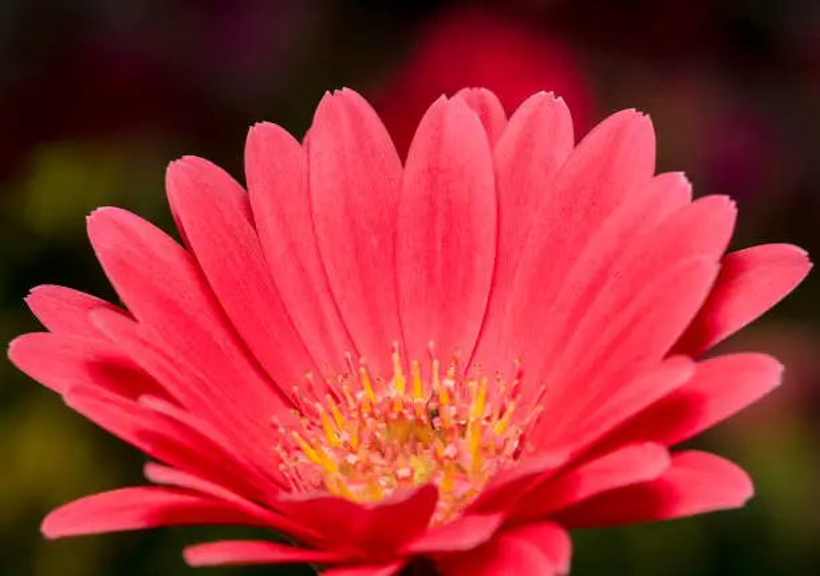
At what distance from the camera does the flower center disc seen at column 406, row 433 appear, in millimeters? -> About 239 mm.
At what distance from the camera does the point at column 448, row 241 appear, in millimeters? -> About 230 mm.
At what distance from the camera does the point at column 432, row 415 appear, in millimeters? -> About 242 mm.
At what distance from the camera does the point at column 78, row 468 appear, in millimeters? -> About 306 mm.
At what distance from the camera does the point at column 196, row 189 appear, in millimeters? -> About 224 mm.
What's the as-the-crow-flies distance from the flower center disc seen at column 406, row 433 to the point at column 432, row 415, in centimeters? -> About 0.4 cm.
